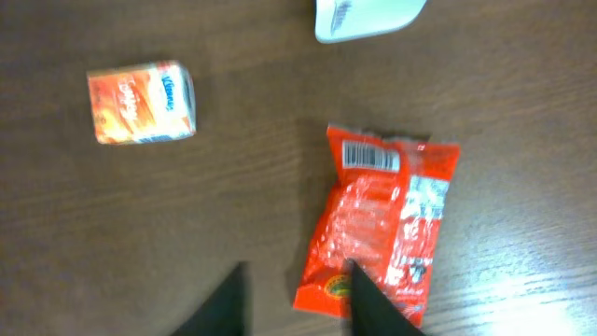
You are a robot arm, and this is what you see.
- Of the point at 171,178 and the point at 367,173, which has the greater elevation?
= point at 367,173
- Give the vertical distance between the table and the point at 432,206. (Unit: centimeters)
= 3.7
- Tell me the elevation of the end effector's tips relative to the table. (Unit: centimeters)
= 17.1
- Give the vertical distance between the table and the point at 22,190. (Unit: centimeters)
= 0.0
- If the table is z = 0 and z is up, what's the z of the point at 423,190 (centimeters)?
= 3.7
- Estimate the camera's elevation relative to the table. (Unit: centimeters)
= 26.6
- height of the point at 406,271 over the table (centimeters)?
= 3.2
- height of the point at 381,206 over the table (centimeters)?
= 3.7
